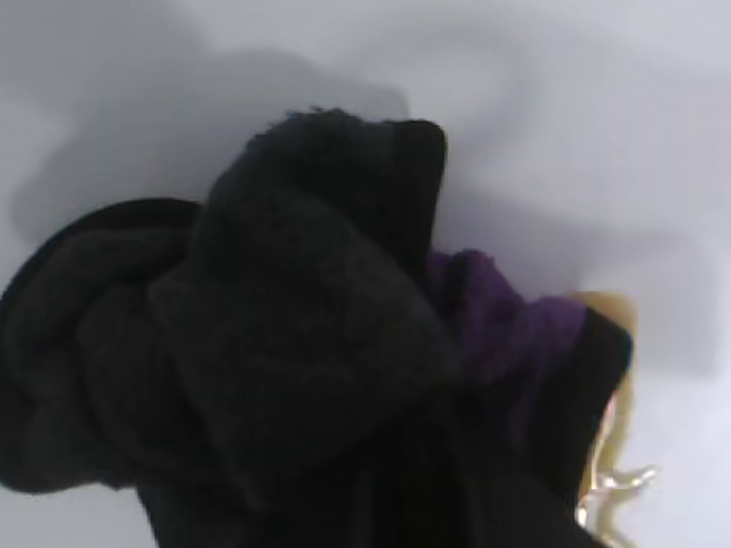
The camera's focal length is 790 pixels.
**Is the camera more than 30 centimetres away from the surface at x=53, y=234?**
no

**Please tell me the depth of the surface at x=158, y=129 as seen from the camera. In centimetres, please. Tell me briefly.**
About 13.3 centimetres.

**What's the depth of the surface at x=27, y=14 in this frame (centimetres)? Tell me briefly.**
Somewhere near 13.1 centimetres.

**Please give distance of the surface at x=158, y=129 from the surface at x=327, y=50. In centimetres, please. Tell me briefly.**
Close to 3.1 centimetres.

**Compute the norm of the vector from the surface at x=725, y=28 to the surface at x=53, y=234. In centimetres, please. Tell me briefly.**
My estimate is 11.6 centimetres.

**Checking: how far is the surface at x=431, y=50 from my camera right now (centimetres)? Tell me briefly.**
Approximately 12.9 centimetres.

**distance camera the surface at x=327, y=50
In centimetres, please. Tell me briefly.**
Depth: 12.9 centimetres.

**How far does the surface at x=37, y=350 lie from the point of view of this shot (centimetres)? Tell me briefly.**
The surface at x=37, y=350 sits about 12.4 centimetres away.

